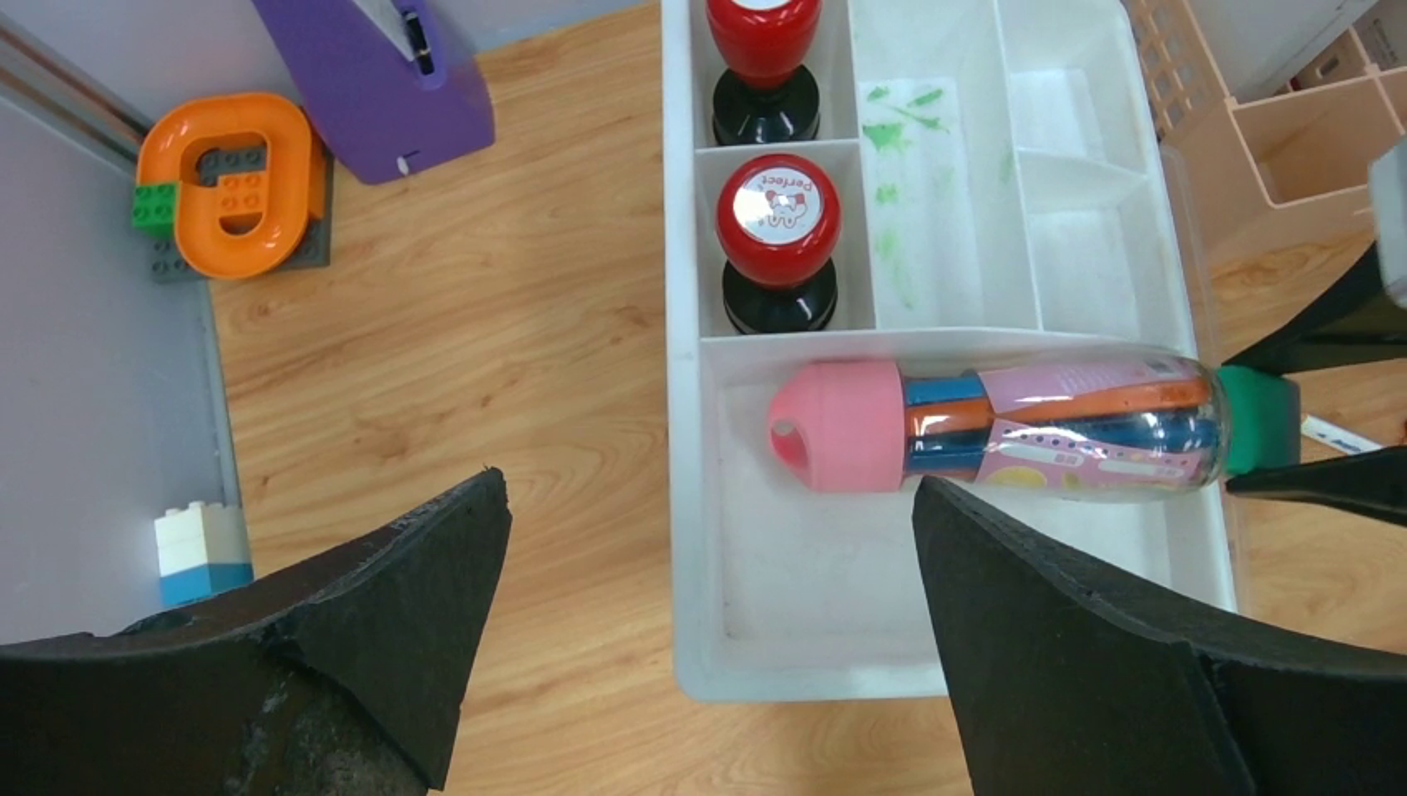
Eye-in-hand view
If I want to set a napkin beside the purple stapler on the side facing the pink cap at <837, 407>, which side of the purple stapler is that in the image, left or right?
Answer:
right
Cropping away the upper part of the picture bit by bit, which of the purple stapler or the pink cap at <837, 407> is the last to remain?
Answer:
the pink cap
To get the purple stapler out of the picture by the longest sideways route, do I slide it right or left?
Answer:
right
For a loop over y counting down from height-1 in top-left-origin pixel coordinates, which is reached first, the purple stapler or the pink cap at <837, 407>?
Answer:
the pink cap
Suppose the pink cap at <837, 407> and the purple stapler traded spots. Would the pink cap at <837, 407> then be nearer the camera than the purple stapler?
Answer:
no
If depth keying removed only the more distant of the pink cap at <837, 407> and the purple stapler, would the purple stapler stay in the picture?
Answer:
no
